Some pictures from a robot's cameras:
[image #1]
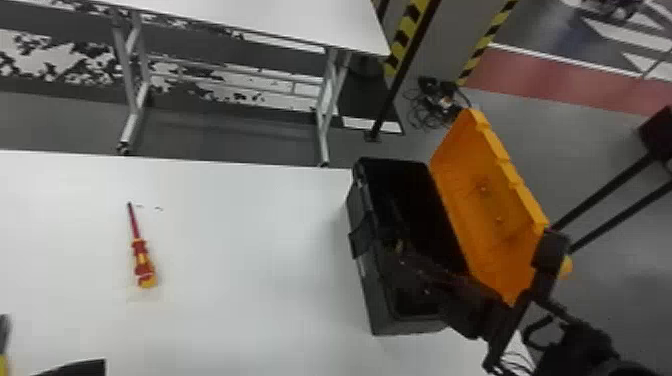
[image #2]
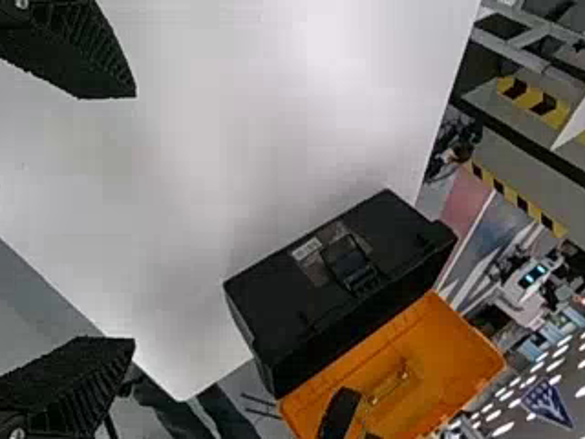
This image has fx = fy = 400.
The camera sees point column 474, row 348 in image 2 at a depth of 0.706 m.
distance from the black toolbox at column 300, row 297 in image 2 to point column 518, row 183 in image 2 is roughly 2.437 m
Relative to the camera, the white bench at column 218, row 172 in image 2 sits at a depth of 0.431 m.
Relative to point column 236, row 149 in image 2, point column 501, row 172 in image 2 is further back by 2.157 m.
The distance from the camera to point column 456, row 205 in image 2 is 3.523 m.
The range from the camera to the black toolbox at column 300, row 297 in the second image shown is 0.556 m.
